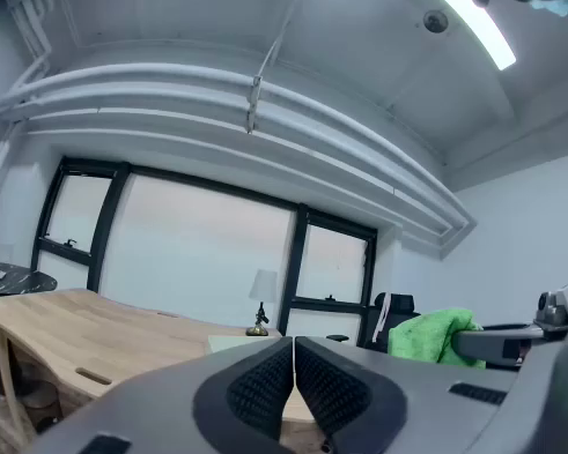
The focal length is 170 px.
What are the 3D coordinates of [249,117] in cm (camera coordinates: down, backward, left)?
(-67.3, -99.6, 21.1)

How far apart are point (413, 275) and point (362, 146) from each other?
1.443m

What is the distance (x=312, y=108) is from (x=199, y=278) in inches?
55.04

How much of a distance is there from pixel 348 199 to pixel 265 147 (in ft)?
2.557

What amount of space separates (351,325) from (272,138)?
1805 mm

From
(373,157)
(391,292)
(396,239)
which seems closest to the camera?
(373,157)

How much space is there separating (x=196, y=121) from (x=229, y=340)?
1.331 m

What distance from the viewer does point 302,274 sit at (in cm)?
148.6

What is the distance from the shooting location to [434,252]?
175.5cm

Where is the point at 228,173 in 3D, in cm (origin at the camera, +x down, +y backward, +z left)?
(-40.4, -128.1, 41.3)

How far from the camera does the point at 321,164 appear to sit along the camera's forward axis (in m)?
1.321

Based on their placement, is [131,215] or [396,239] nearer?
[131,215]

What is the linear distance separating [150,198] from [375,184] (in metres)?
1.898

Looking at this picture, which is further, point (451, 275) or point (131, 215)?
point (451, 275)

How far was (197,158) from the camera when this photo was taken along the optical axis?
1.146 m

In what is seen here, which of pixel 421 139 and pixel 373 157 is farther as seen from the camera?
pixel 421 139

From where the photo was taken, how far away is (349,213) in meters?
1.548

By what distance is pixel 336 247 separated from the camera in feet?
5.358

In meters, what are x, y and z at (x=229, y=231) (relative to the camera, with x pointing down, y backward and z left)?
(0.033, -1.428, 0.453)

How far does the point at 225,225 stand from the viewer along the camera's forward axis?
142.9 cm

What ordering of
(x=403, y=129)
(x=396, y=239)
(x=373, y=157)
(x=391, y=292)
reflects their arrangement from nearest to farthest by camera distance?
1. (x=373, y=157)
2. (x=391, y=292)
3. (x=396, y=239)
4. (x=403, y=129)

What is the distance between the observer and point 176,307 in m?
1.167

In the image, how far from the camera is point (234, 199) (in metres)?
1.500
